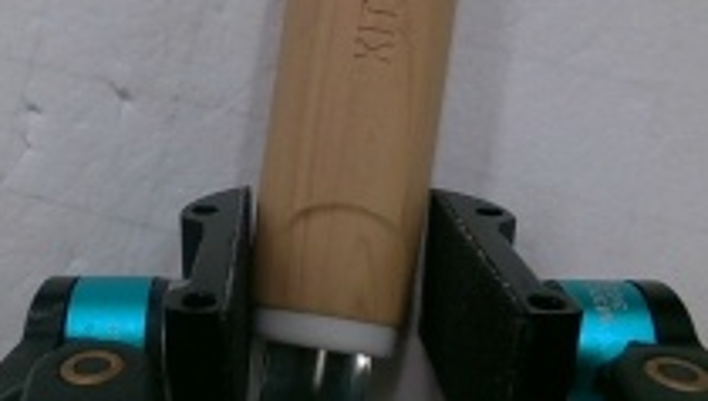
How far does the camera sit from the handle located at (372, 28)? Around 8.4 cm
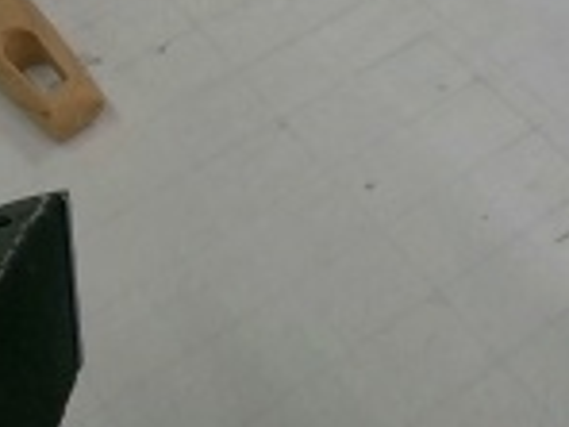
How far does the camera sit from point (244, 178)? Around 19.8 cm
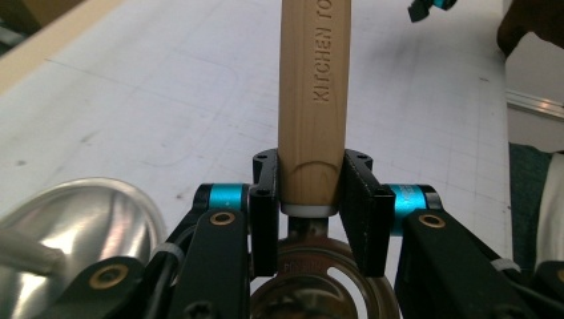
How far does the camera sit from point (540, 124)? Around 120.0 cm
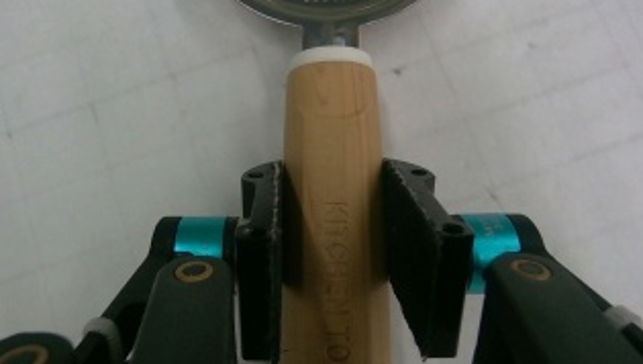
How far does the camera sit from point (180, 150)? Around 11.6 cm
